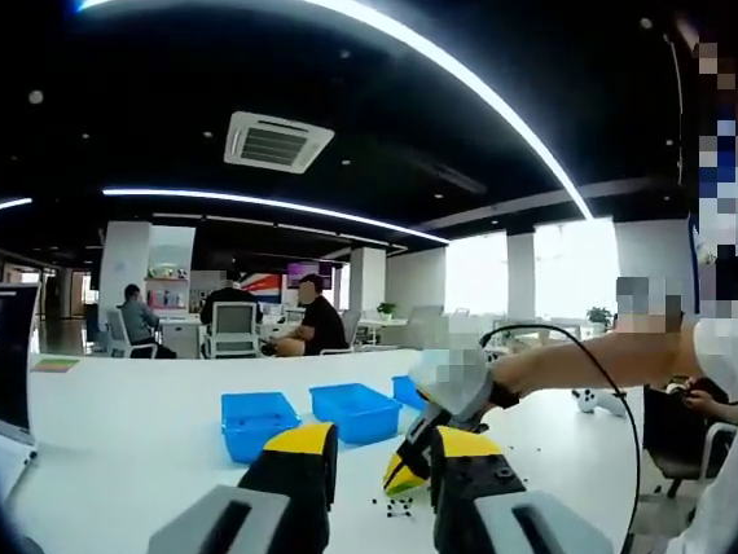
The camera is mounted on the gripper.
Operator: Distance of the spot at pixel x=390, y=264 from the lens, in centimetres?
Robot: about 623 cm
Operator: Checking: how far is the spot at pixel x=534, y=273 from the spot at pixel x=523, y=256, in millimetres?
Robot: about 383 mm
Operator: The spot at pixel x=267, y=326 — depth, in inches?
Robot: about 113 in
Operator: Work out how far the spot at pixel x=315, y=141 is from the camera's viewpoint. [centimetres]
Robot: about 230 cm
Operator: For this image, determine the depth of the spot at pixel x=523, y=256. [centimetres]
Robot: about 449 cm
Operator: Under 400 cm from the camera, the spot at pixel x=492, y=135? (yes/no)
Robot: yes
